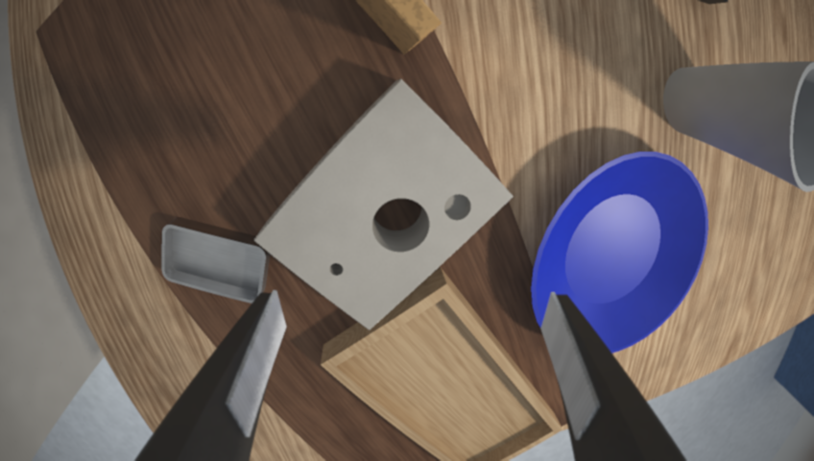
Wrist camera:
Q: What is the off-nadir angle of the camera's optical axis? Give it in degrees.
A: around 22 degrees
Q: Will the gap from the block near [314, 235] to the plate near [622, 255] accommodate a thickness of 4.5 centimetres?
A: no
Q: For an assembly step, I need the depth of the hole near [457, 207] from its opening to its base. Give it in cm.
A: around 0.7 centimetres
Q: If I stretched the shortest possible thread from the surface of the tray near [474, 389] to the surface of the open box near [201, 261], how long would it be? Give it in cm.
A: around 5.3 centimetres
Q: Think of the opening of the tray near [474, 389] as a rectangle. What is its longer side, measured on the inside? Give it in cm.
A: around 17.1 centimetres
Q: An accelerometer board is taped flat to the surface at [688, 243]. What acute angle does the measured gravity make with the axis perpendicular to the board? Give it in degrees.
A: around 37 degrees
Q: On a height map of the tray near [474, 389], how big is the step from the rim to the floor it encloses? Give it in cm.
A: around 1.4 centimetres
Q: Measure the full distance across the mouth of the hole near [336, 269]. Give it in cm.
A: around 0.7 centimetres
